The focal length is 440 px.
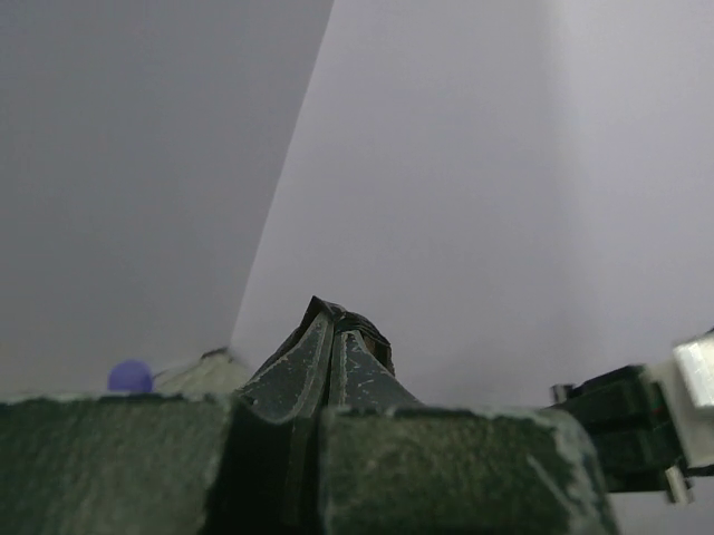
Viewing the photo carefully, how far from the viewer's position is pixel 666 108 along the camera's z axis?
0.554 m

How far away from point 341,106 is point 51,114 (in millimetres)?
425

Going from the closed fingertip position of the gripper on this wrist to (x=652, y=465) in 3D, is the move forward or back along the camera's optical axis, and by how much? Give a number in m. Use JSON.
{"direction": "forward", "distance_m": 0.098}

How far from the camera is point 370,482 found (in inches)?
1.20

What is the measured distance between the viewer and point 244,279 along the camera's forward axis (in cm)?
91.5

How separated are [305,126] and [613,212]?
1.685ft

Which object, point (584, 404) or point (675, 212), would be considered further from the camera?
point (675, 212)

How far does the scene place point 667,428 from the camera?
255mm

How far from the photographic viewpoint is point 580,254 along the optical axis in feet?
2.068

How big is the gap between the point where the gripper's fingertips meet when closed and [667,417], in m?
0.232

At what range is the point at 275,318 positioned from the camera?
0.916 meters

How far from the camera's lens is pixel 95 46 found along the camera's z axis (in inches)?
18.03

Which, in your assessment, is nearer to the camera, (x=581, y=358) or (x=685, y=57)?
(x=685, y=57)

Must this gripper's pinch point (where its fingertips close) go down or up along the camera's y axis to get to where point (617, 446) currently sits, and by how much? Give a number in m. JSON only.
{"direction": "down", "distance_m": 0.090}

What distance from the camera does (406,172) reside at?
0.716m

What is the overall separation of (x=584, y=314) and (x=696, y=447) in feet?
1.382

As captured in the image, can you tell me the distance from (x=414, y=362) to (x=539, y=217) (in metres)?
0.330

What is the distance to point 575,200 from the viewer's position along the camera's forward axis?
2.031 feet

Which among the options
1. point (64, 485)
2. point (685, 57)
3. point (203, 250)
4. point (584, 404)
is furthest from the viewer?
point (203, 250)

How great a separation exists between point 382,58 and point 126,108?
1.269ft

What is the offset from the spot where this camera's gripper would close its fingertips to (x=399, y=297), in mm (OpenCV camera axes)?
(84, 30, 624)

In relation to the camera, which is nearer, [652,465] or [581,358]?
[652,465]

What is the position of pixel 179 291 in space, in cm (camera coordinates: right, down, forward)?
(-31.3, 3.8, 77.3)

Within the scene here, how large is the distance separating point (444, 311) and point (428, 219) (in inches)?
6.26

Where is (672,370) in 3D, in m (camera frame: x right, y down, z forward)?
(0.191, 0.061, 0.261)

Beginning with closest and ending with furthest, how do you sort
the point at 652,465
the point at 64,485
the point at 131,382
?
the point at 64,485, the point at 652,465, the point at 131,382

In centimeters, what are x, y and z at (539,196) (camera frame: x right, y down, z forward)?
(26.9, -10.8, 63.7)
